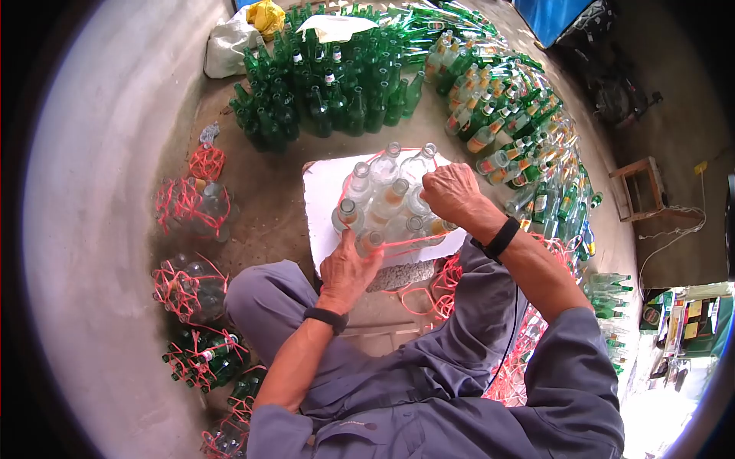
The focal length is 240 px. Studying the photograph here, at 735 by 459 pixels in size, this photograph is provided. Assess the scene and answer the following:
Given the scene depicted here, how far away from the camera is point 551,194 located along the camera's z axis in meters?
0.92

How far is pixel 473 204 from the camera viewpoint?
315mm

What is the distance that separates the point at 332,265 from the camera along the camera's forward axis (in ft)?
1.32

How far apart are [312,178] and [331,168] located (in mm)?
61

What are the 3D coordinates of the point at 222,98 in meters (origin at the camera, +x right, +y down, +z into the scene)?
(-0.757, -0.622, 0.789)

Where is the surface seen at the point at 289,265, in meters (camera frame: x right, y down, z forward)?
(-0.230, 0.087, 0.541)

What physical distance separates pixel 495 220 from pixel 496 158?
24.49 inches

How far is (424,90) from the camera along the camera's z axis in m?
0.98

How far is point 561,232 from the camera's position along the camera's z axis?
94.0 cm

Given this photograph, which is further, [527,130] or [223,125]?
[527,130]

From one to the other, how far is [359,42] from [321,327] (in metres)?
1.01

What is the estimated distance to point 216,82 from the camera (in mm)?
800

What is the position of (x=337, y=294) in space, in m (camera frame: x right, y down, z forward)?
(-0.077, 0.109, 0.382)

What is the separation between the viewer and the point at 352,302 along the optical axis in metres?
0.38

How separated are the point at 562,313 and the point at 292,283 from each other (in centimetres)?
43.0

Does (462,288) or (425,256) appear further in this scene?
(425,256)

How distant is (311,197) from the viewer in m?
0.62

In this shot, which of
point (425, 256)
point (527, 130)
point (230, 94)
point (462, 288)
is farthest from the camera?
point (527, 130)

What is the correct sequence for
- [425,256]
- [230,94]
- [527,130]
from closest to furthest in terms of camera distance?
1. [425,256]
2. [230,94]
3. [527,130]

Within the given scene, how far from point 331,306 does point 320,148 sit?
67.7cm

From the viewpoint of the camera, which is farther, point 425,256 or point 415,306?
point 415,306

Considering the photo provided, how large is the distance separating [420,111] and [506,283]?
0.83 meters

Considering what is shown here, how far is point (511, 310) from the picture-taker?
38.6 cm
